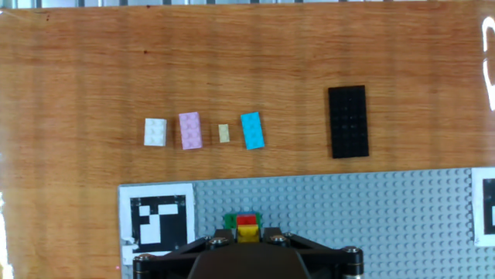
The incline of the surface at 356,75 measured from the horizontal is 0°.
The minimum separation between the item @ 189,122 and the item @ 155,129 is 1.3 centimeters.
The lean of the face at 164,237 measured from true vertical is 89°.
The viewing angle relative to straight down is 1°.
